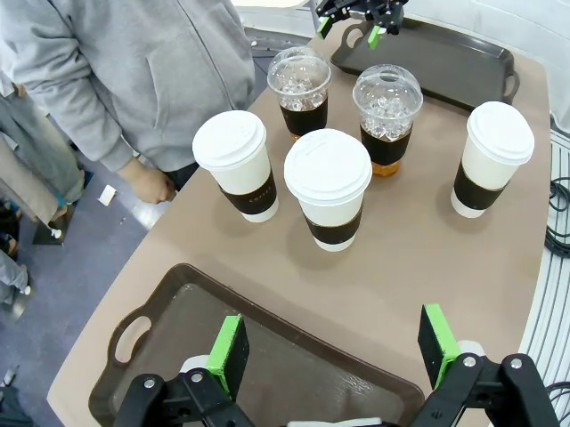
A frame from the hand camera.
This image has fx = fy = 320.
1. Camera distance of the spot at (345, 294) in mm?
416
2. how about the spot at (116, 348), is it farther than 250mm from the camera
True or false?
true
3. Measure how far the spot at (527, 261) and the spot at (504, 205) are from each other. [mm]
96
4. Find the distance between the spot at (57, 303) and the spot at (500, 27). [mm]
2778
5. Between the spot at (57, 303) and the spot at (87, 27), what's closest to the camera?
spot at (87, 27)
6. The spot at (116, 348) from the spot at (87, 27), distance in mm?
519
